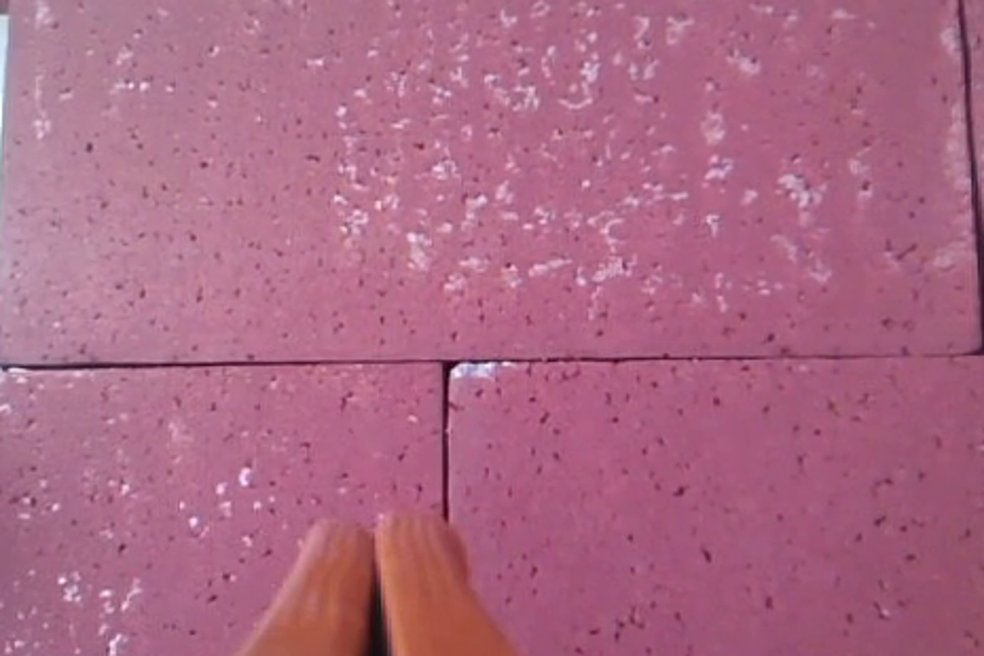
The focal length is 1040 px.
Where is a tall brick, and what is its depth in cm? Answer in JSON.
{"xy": [610, 111], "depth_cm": 24.2}
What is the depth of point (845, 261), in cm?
22.3
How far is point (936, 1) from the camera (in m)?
0.225
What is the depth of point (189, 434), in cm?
26.1
